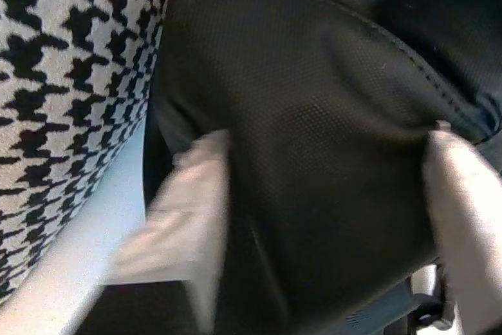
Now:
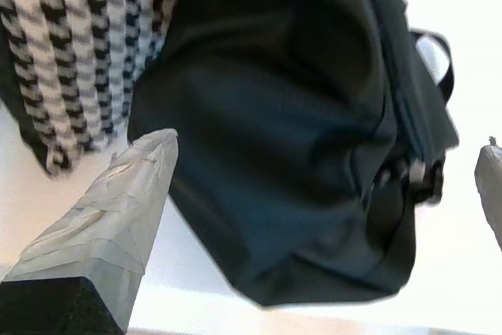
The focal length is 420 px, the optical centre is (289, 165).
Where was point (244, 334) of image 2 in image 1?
out of view
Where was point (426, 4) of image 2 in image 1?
hidden
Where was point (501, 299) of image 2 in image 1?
out of view
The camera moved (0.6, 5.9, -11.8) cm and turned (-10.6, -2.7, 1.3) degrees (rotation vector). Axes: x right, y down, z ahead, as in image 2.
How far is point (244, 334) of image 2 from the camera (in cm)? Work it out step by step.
Same point in image 1: out of view, so can't triangulate
Depth by eye ≈ 76.3 cm
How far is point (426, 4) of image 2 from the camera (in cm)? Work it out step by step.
Same point in image 1: hidden, so can't triangulate
Depth by eye ≈ 63.2 cm
